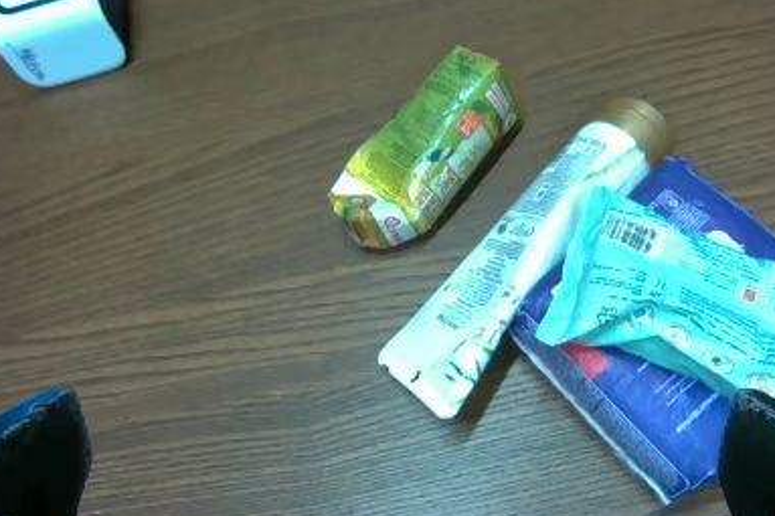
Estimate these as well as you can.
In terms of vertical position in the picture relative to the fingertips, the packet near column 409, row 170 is further up.
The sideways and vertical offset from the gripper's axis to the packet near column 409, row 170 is 0.3 cm to the right and 8.0 cm down.
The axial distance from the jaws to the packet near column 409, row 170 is 28.8 cm.
